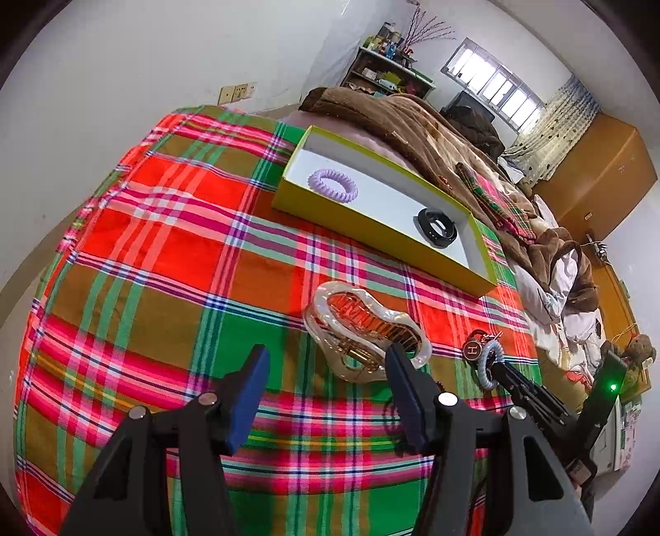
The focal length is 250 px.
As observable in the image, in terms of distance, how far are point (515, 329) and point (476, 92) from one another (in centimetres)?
268.4

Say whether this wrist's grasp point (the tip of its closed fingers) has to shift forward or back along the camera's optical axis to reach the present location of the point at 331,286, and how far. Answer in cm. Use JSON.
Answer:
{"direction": "forward", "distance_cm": 3.3}

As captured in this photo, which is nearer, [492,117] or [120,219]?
[120,219]

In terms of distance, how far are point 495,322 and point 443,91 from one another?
262.3 cm

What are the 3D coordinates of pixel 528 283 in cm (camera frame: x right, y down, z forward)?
(56.6, -0.1, 54.7)

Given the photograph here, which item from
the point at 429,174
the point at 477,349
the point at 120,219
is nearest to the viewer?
the point at 120,219

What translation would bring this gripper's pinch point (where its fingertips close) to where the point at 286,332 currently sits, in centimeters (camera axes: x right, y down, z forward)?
(-2.6, -0.3, 3.6)

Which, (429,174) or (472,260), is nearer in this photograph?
(472,260)

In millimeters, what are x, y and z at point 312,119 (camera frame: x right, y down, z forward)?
(-28, -345, 451)

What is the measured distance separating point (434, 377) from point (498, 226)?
639 millimetres

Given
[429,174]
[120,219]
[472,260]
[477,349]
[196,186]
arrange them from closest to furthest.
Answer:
[120,219] → [196,186] → [477,349] → [472,260] → [429,174]

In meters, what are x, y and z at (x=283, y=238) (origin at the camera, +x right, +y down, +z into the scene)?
(-0.036, -0.038, 0.206)

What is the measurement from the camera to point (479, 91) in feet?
5.343

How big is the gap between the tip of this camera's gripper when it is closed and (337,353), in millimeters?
27

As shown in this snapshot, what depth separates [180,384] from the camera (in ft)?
0.398

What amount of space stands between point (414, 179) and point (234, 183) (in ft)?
0.813

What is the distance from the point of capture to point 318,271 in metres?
0.204

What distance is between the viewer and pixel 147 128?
0.603m

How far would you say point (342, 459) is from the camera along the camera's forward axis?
0.134 meters

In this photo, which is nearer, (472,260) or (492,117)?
(472,260)

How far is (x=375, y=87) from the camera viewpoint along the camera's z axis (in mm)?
1748

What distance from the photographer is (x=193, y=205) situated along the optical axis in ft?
0.597

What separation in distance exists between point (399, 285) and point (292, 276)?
105 millimetres

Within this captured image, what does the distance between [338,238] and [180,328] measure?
157 mm

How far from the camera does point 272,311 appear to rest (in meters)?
0.170

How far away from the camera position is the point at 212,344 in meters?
0.142

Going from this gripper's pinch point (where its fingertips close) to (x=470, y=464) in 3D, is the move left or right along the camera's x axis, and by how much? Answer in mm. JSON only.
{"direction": "right", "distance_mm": 38}
